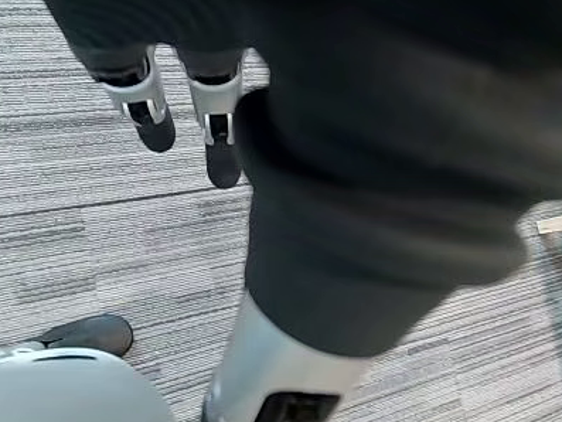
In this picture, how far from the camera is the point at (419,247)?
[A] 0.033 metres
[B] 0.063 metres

B

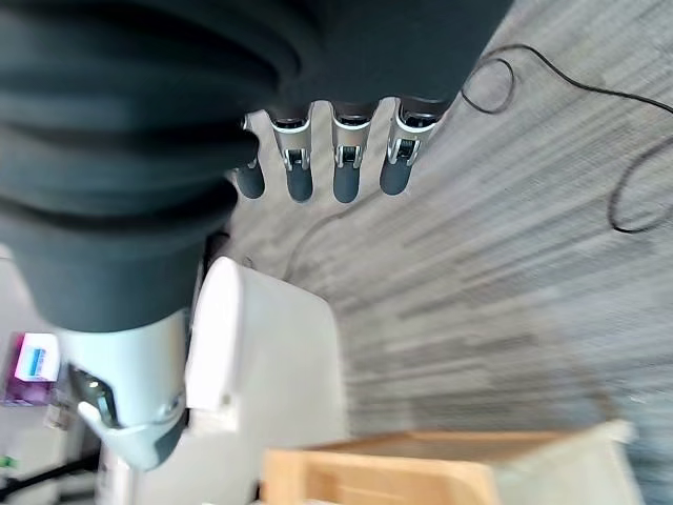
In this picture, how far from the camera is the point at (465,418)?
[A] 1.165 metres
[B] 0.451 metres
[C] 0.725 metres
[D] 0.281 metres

C

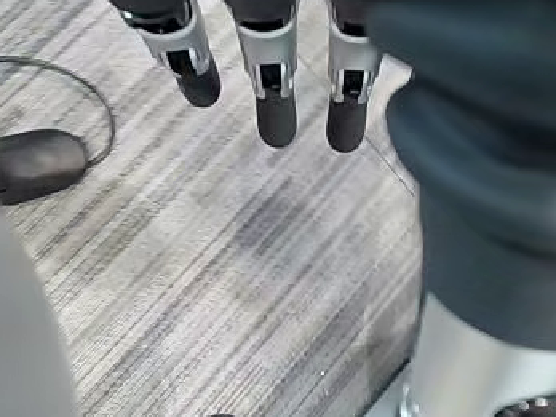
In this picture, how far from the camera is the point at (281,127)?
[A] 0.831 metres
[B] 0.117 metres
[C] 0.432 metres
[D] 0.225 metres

D

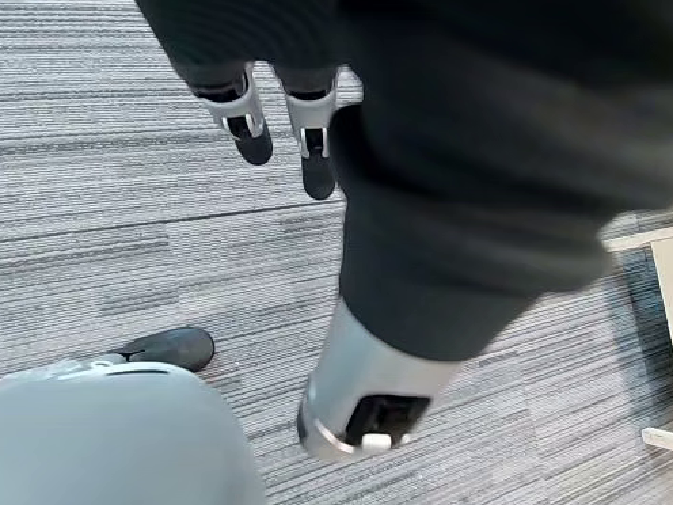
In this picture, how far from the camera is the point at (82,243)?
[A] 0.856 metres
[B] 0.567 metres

B

